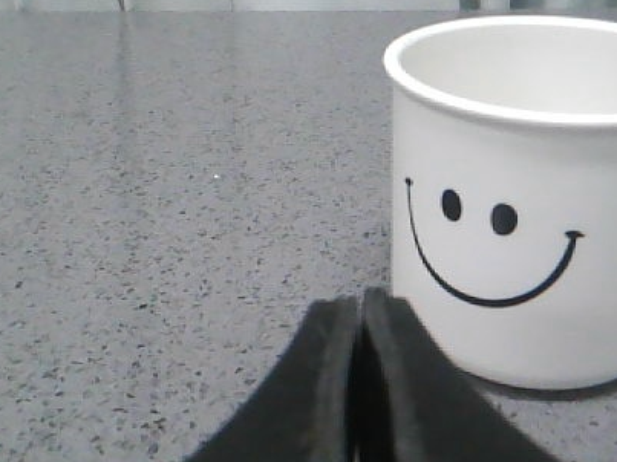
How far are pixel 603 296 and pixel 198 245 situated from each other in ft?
0.512

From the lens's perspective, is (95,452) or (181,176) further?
(181,176)

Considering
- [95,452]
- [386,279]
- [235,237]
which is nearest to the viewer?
[95,452]

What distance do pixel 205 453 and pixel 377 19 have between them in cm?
54.8

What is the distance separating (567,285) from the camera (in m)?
0.190

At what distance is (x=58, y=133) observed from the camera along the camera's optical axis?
1.304ft

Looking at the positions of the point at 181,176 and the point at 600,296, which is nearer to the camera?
the point at 600,296

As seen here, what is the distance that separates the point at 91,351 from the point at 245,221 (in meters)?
0.088

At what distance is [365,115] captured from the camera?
1.329 feet

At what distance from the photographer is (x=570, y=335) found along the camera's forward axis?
19.9 centimetres

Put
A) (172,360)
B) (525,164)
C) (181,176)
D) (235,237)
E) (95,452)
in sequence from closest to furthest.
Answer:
(525,164) → (95,452) → (172,360) → (235,237) → (181,176)

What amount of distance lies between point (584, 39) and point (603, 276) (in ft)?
0.296

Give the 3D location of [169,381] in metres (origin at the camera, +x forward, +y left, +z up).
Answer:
(0.228, 0.040, -0.044)

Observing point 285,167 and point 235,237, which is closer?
point 235,237

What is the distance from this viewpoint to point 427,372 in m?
0.092

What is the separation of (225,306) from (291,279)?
0.087 ft

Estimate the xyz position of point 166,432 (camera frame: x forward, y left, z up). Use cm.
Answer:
(21.1, 3.8, -5.4)

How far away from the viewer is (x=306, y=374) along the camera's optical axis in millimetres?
94

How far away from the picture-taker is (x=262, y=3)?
0.617 m

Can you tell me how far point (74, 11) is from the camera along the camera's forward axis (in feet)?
2.044

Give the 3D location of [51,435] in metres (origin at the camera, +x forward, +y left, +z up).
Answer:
(0.212, 0.068, -0.054)

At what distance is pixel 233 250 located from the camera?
289mm

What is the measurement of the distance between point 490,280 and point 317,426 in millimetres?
126
